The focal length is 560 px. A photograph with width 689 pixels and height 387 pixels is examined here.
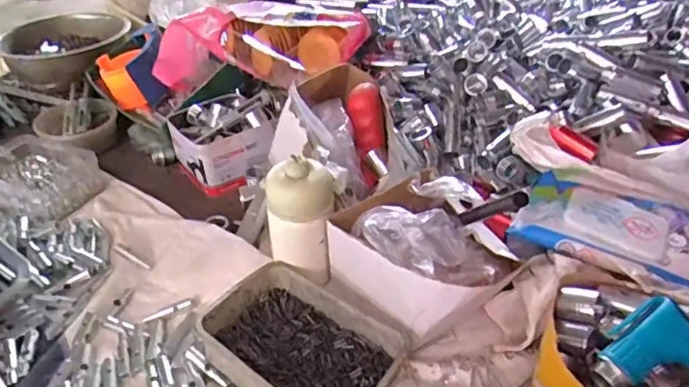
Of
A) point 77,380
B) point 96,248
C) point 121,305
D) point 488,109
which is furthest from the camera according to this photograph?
point 488,109

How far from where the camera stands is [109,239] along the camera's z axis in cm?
67.2

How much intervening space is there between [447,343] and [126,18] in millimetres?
821

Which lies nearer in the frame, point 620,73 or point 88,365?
point 88,365

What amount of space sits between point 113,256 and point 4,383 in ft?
0.57

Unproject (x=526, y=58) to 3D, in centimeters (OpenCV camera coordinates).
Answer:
(26.1, -19.3, 79.9)

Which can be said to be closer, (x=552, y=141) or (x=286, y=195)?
(x=286, y=195)

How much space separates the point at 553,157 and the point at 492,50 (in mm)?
262

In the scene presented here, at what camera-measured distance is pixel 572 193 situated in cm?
58.5

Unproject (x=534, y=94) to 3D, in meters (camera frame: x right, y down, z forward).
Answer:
(0.256, -0.133, 0.748)

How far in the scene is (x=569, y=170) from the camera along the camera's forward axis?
23.78 inches

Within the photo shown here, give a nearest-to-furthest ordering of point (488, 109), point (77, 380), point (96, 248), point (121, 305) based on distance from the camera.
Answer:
point (77, 380), point (121, 305), point (96, 248), point (488, 109)

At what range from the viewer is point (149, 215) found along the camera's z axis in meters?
0.70

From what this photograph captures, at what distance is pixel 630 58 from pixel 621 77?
41 mm

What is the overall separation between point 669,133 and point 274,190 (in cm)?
50.2

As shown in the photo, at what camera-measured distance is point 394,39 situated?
32.14 inches

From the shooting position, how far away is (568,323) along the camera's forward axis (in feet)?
1.52

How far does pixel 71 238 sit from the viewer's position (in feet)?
2.17

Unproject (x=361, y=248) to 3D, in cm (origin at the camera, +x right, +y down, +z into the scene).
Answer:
(1.6, 5.2, 52.9)

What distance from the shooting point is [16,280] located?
559mm

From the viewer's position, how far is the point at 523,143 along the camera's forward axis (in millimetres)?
628

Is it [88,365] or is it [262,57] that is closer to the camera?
[88,365]

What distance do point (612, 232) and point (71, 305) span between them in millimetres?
554
